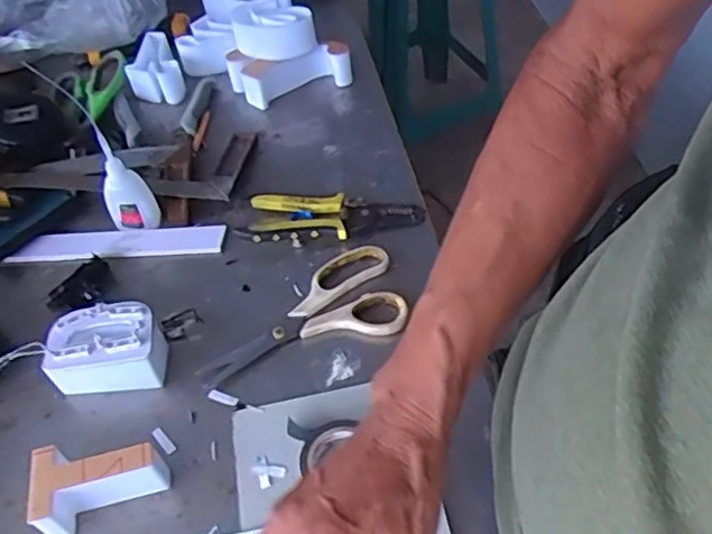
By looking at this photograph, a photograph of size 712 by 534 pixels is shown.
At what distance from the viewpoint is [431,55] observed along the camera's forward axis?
6.305 ft

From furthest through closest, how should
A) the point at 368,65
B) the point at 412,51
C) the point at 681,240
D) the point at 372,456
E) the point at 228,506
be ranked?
1. the point at 412,51
2. the point at 368,65
3. the point at 228,506
4. the point at 372,456
5. the point at 681,240

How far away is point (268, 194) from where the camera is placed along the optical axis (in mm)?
667

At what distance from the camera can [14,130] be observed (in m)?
0.728

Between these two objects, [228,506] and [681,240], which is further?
[228,506]

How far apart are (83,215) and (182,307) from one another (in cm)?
16.8

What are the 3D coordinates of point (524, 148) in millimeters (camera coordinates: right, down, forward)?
(95, -67, 387)

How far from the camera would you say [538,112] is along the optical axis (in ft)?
1.271

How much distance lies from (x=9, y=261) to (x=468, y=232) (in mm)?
477

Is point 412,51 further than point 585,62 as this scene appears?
Yes

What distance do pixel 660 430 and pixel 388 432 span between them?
0.471ft

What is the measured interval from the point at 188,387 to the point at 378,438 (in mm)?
250

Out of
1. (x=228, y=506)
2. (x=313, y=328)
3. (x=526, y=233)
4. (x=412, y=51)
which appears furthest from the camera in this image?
(x=412, y=51)

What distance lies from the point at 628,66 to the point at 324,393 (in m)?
0.315

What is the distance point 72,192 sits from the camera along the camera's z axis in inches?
27.42

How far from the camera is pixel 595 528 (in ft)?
0.871

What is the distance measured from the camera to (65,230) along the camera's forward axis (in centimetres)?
67.4

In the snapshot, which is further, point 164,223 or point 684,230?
point 164,223

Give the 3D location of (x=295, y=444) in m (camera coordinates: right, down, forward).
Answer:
(-0.044, 0.130, 0.506)

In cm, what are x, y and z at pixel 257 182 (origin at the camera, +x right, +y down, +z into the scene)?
(-9.7, -8.4, 68.0)

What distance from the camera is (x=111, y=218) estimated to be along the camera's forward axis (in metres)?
0.672

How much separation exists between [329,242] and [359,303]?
0.269ft

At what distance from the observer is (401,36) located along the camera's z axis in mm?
1756
